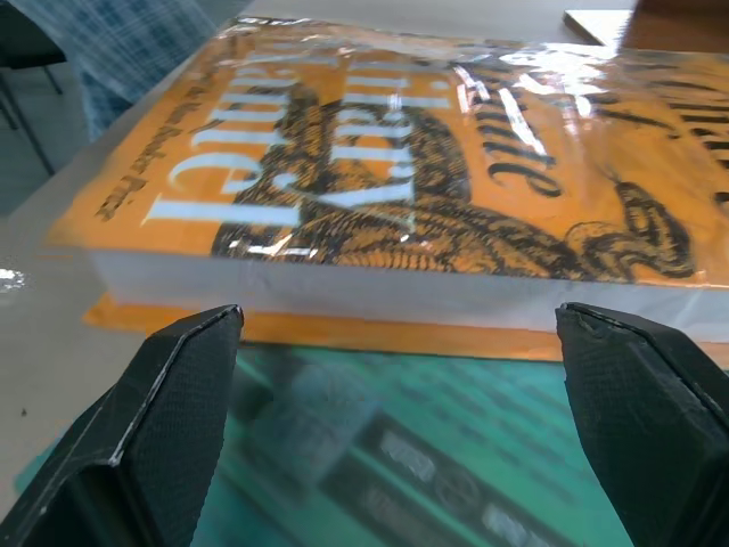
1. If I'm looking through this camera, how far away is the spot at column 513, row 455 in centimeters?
Looks like 10.7cm.
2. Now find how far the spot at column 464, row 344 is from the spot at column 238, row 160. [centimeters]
I'd say 8.8cm.
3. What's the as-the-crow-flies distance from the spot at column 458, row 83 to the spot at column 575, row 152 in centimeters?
About 5.7cm.
